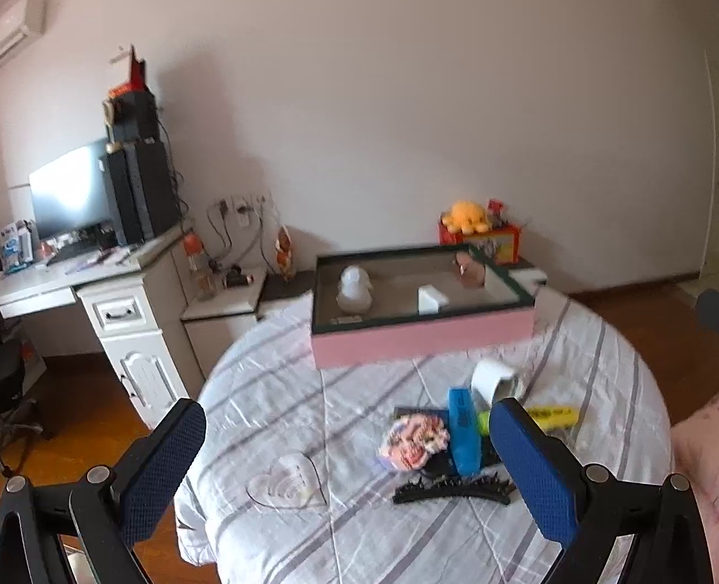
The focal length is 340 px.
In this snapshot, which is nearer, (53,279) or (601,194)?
(53,279)

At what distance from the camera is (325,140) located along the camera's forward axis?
1.316m

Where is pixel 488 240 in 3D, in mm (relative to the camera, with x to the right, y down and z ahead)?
(539, -216, 1353)

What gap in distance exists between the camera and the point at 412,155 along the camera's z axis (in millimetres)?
1385

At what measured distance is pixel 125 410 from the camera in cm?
125.0

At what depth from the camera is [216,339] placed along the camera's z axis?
3.926 feet

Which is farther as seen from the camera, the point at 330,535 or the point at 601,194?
the point at 601,194

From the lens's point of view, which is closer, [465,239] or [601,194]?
[465,239]

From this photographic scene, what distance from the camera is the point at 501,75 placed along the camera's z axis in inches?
50.01

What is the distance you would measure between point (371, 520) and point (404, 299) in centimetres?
35.4

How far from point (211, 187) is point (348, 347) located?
123.1 cm

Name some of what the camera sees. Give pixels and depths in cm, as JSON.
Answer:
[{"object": "blue highlighter", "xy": [464, 431], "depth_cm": 25.3}, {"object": "round table", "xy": [381, 559], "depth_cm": 18.1}, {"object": "black hair clip", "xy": [453, 491], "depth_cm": 22.3}, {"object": "white duck", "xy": [356, 288], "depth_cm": 48.7}, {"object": "small white block", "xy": [432, 299], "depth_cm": 43.7}, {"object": "pink box", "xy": [422, 335], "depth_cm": 38.7}]

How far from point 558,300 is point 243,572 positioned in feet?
1.766

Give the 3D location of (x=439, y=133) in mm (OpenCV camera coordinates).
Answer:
(352, -690, 1359)

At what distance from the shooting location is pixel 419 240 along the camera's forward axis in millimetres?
1541

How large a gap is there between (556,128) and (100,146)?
2116 mm

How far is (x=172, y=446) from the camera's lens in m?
0.078

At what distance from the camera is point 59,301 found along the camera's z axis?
0.861m
